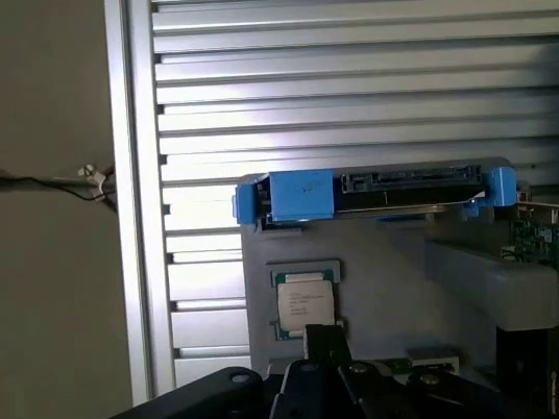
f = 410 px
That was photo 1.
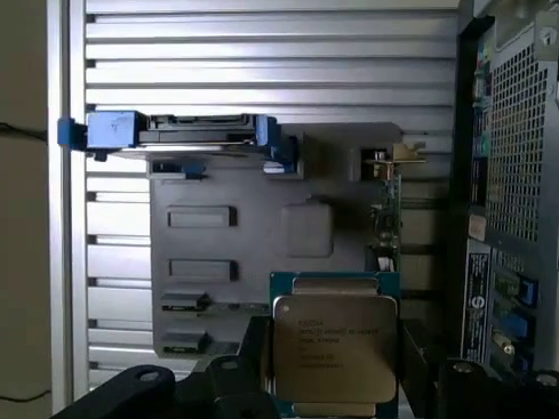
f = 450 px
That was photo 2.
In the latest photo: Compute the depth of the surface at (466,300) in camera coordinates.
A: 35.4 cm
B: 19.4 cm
A: 35.4 cm

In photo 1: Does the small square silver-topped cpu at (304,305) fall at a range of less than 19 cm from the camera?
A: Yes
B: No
B: No

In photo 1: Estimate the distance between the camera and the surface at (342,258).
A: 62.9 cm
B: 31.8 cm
B: 31.8 cm

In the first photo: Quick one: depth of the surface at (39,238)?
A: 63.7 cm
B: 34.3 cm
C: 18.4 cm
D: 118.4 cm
D: 118.4 cm

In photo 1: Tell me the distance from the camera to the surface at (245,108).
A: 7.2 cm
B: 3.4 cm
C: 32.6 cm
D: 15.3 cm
C: 32.6 cm

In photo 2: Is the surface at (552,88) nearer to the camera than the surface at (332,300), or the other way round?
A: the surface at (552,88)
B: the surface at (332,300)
B: the surface at (332,300)

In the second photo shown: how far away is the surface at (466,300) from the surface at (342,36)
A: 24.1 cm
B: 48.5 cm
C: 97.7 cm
A: 24.1 cm

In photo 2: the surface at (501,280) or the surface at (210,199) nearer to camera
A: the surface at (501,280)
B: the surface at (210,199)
A: the surface at (501,280)

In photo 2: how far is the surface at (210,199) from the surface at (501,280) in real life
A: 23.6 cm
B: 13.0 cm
A: 23.6 cm

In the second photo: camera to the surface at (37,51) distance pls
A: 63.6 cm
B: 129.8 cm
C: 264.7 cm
B: 129.8 cm

